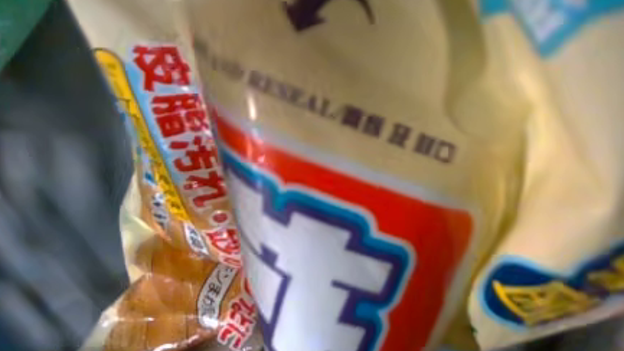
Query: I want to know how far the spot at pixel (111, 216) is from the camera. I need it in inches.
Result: about 5.3 in
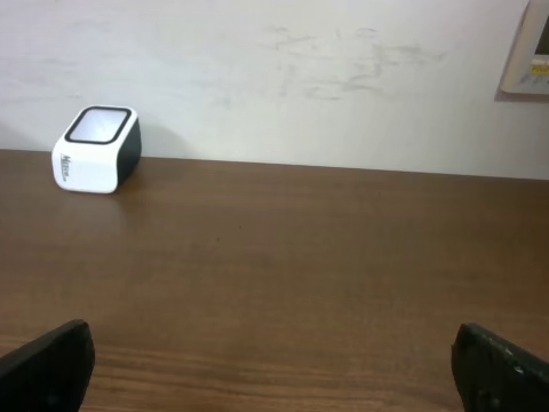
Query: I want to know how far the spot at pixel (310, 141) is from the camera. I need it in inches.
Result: about 24.4 in
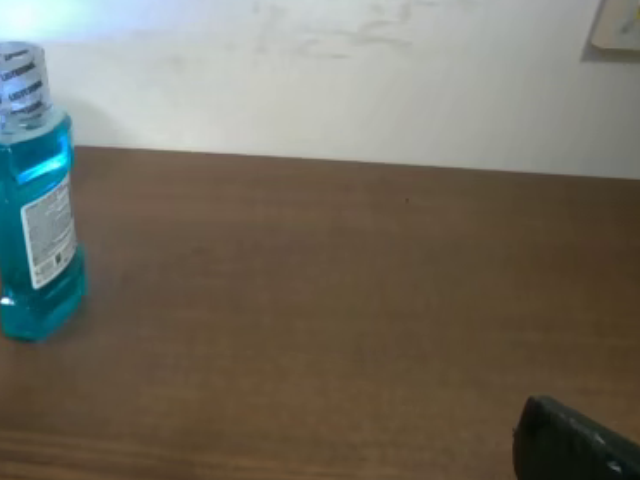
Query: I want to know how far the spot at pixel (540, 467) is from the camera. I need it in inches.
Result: about 3.7 in
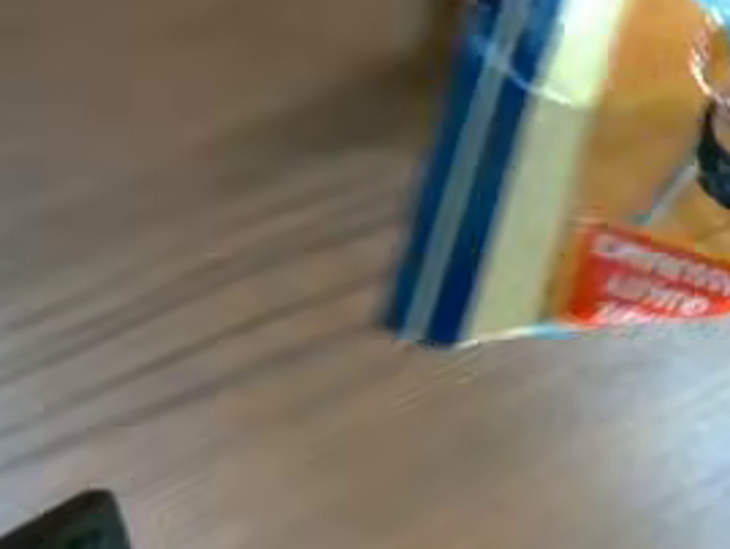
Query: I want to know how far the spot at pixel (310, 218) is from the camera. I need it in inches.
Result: about 6.2 in
